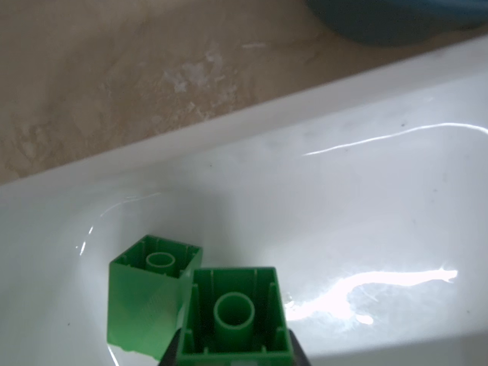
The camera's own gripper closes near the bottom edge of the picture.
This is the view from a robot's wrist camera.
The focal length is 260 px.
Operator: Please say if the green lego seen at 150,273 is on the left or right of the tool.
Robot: Left, that's it.
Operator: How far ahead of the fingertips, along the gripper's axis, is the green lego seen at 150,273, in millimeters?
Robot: Roughly 21mm ahead of the tips.
